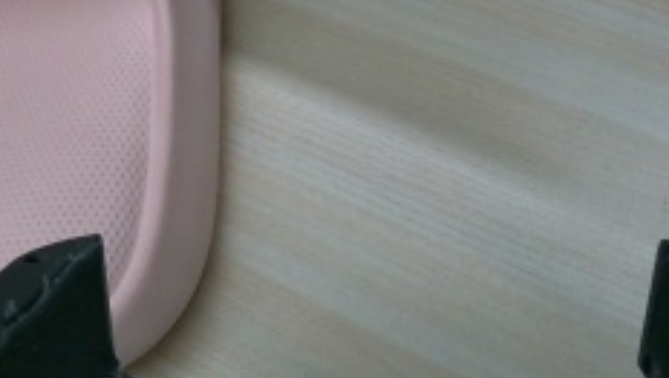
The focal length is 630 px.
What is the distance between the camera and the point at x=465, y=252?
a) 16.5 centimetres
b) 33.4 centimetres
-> a)
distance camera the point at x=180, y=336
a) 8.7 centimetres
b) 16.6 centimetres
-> b)
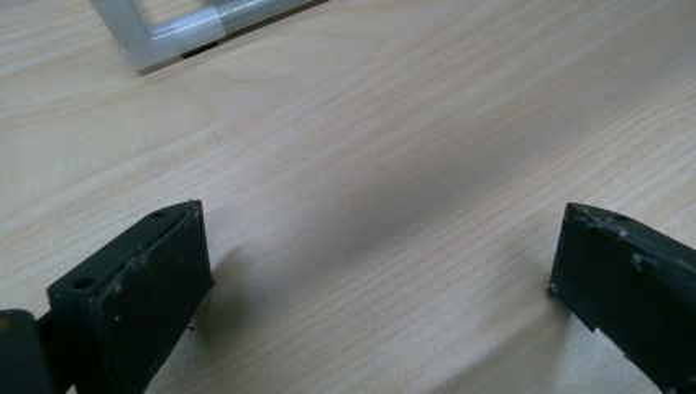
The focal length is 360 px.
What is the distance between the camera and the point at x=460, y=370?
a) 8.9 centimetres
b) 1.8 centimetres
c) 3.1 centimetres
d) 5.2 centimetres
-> a)
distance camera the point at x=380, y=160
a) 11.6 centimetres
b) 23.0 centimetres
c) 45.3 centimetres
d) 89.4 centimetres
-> a)
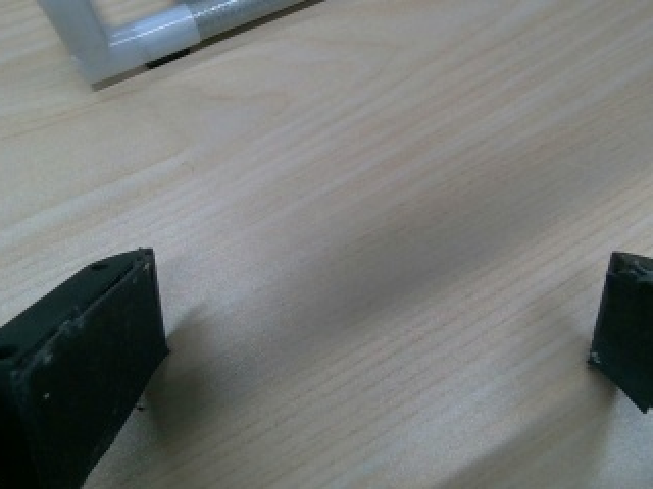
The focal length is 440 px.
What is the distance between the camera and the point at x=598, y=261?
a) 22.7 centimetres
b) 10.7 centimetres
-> b)
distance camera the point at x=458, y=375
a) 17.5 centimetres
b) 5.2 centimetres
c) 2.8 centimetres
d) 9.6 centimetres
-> d)
